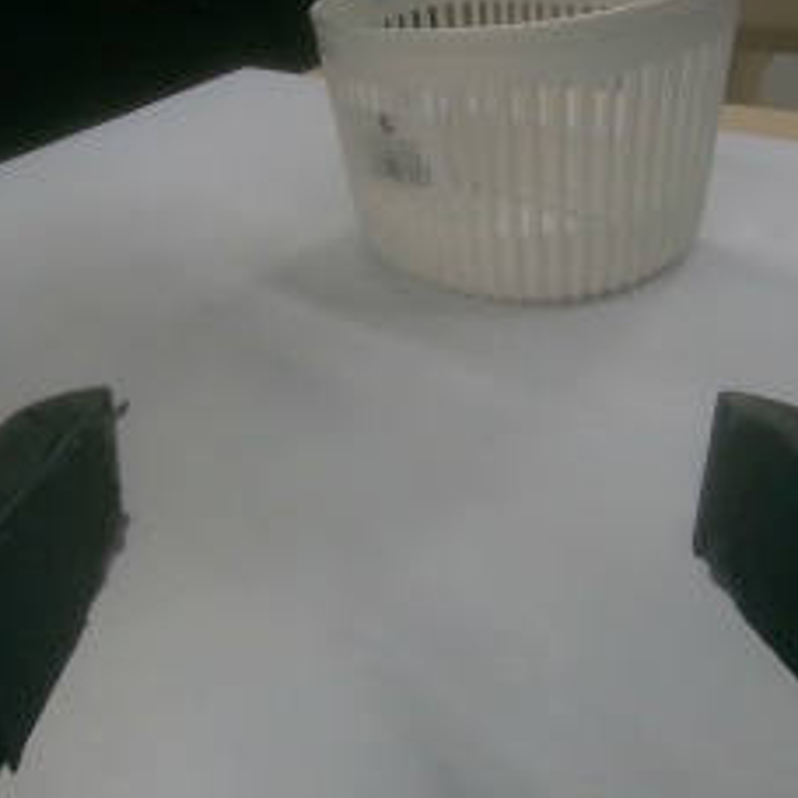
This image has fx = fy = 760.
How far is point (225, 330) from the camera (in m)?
0.312
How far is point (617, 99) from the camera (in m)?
0.243
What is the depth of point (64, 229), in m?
0.425
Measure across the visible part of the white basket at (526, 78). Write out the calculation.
Physical size ~ 13.4 cm
Edge pixels: (341, 129), (715, 129)
Apparent size = 715 - 341 = 374 px
